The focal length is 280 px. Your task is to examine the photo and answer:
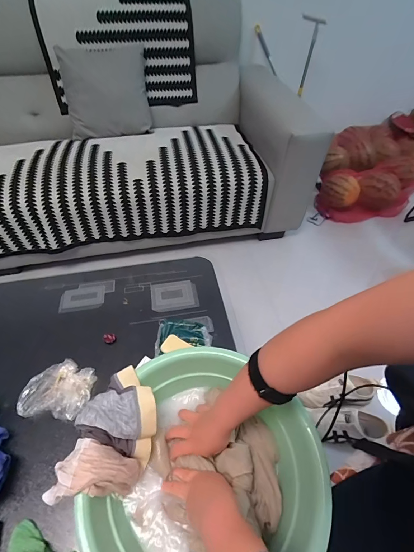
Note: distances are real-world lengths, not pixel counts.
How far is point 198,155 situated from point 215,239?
0.410 meters

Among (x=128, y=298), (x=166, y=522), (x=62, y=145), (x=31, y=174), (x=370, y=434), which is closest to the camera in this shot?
(x=166, y=522)

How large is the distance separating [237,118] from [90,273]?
125.1cm

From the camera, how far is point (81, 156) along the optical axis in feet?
3.905

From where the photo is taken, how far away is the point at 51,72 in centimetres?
122.0

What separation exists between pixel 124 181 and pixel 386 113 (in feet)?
7.382

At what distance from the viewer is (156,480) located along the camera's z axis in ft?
1.503

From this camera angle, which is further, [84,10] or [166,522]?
[84,10]

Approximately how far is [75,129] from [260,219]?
37.98 inches

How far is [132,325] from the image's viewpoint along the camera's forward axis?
2.260 feet

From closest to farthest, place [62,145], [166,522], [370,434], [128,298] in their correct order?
[166,522], [128,298], [370,434], [62,145]

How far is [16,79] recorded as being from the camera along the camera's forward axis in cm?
122.6

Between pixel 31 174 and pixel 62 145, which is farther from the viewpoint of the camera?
pixel 62 145

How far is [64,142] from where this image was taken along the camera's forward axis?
130.4 centimetres

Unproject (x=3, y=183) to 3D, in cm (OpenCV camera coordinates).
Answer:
(-79.8, -36.0, 109.7)

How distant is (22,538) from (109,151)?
1.232 m

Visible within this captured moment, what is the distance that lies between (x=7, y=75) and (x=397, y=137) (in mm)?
2505

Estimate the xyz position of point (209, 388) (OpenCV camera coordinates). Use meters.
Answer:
(0.005, 0.218, 0.543)

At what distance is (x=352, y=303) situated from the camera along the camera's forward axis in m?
0.291

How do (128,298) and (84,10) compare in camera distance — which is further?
(84,10)

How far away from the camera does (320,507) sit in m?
0.388

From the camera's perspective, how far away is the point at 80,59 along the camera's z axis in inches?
47.05

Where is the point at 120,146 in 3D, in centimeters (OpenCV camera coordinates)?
(-37.4, -55.5, 121.1)
